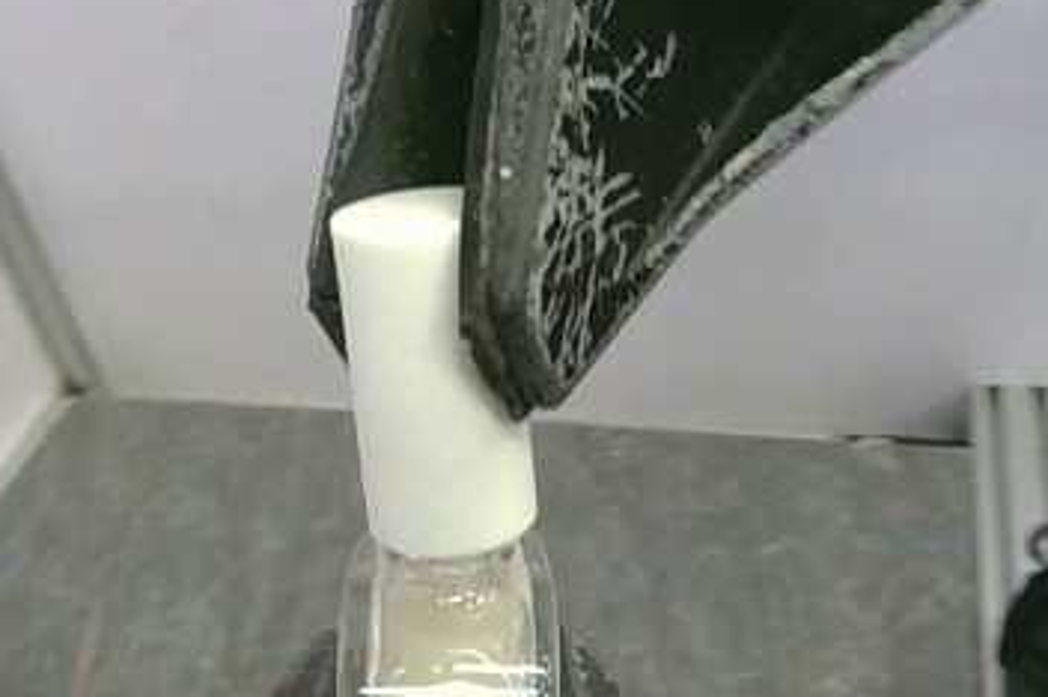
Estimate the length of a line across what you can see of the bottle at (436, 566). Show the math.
Actual size: about 2.0 cm
Edge pixels: (350, 568), (547, 565)
Apparent size = sqrt((547 - 350)^2 + (568 - 565)^2) = 197 px
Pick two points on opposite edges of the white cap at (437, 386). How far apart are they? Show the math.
Actual size: about 3.3 cm
Edge pixels: (413, 193), (458, 556)
Apparent size = sqrt((458 - 413)^2 + (556 - 193)^2) = 366 px
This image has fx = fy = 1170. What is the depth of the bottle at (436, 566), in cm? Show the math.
Depth = focal length * actual size / apparent size = 1170 * 2.0 / 197 = 11.9 cm
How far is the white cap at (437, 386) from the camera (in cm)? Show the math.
Depth = focal length * actual size / apparent size = 1170 * 3.3 / 366 = 10.5 cm
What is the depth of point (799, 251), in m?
0.770
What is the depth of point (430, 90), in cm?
10.3
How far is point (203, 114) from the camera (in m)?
0.816
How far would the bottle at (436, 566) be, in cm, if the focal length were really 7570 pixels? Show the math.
Depth = focal length * actual size / apparent size = 7570 * 2.0 / 197 = 76.9 cm
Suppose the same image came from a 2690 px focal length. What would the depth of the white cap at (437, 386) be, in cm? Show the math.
Depth = focal length * actual size / apparent size = 2690 * 3.3 / 366 = 24.3 cm
